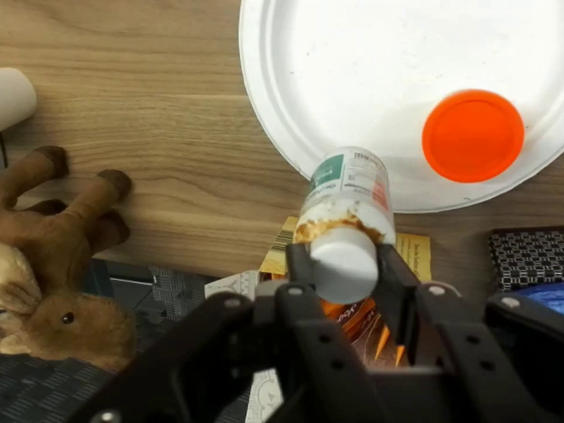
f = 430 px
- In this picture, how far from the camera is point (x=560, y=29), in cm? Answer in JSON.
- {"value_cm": 24.6}
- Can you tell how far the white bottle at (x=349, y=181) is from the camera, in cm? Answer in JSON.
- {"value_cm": 18.7}
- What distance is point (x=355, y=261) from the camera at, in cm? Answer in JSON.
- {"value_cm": 15.5}
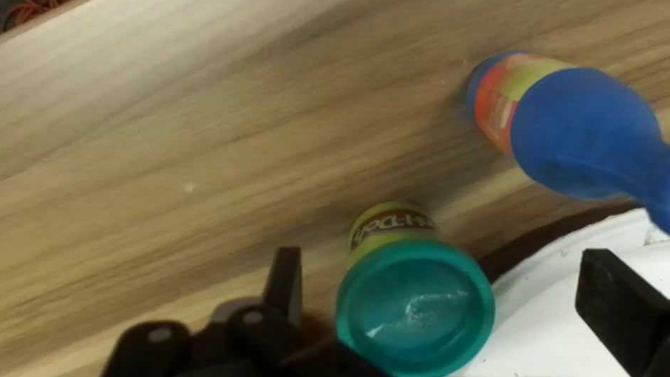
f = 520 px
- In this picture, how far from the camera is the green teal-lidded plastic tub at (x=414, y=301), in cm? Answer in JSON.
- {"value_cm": 16.3}
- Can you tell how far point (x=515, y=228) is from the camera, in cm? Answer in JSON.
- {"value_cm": 21.4}
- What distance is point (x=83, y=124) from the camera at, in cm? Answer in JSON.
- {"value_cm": 19.3}
